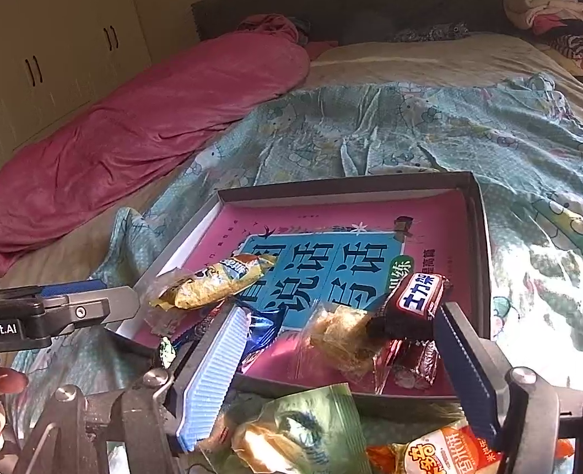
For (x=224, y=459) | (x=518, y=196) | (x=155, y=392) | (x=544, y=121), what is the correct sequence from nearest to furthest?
(x=155, y=392) < (x=224, y=459) < (x=518, y=196) < (x=544, y=121)

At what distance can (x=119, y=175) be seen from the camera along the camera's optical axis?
0.658 meters

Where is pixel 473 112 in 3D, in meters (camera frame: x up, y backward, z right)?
(0.214, -0.491, 0.307)

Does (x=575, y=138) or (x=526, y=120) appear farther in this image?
(x=526, y=120)

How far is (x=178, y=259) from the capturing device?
365mm

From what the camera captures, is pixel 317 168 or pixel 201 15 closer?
pixel 317 168

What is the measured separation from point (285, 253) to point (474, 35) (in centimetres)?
165.4

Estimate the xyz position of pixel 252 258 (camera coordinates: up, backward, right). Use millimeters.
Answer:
(-19, -304, -35)

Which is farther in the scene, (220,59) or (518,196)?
(220,59)

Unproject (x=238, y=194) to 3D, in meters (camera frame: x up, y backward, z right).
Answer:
(0.052, -0.417, -0.067)

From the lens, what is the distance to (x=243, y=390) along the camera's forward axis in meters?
0.215

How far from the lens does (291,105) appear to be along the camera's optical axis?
68.8 cm

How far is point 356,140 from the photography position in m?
0.512

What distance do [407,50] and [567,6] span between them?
32.84 inches

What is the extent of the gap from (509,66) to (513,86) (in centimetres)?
29.6

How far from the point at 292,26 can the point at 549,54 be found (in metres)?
1.129

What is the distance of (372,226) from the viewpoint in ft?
1.045

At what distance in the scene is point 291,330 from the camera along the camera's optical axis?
0.822ft

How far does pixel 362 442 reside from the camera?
156 mm

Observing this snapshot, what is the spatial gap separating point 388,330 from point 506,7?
1961 millimetres

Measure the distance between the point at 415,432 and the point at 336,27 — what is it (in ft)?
7.137

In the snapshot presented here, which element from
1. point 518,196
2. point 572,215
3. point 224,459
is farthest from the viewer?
point 518,196

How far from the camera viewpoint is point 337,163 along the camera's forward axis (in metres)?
0.461
